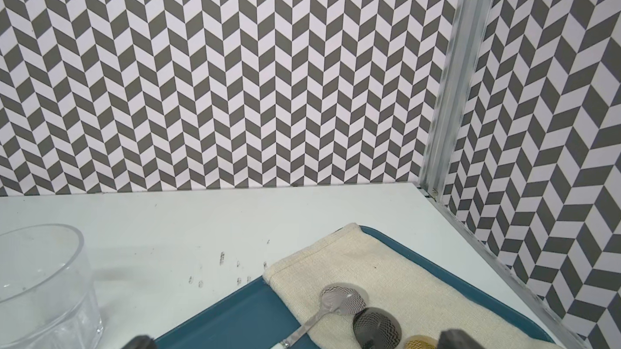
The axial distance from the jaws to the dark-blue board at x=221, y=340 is 9.9 centimeters.
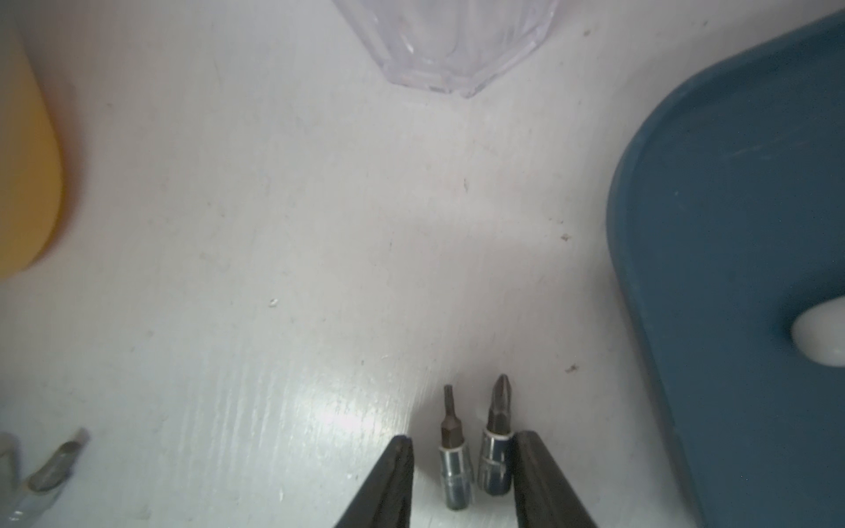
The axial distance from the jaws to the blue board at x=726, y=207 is 2.6 centimeters.
